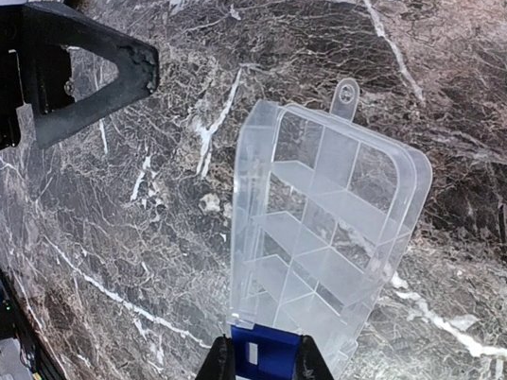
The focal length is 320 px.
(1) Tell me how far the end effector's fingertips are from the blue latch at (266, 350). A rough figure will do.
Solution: About 1 cm from the blue latch at (266, 350).
